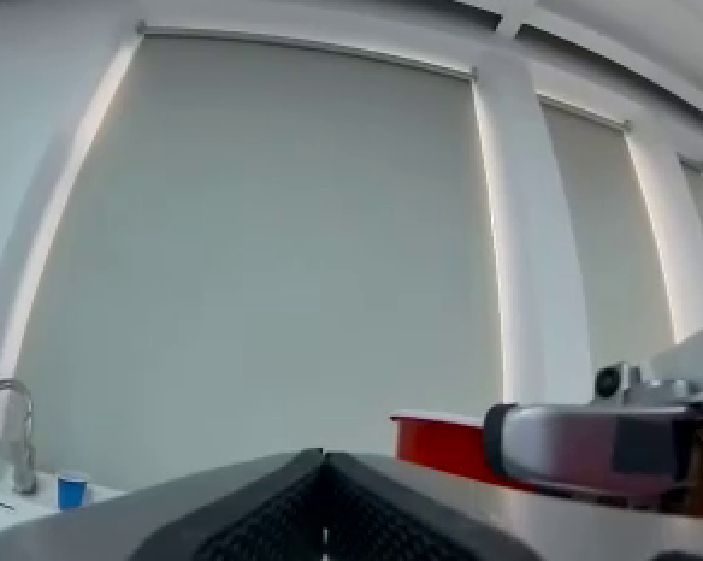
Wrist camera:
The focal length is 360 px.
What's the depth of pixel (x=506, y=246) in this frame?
123 cm
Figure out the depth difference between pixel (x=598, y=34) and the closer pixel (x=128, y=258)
37 cm
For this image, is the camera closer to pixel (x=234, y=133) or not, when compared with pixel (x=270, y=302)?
no
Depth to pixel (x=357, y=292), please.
110 cm
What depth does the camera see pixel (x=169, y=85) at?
120 cm
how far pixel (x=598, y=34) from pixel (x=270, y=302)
188 cm
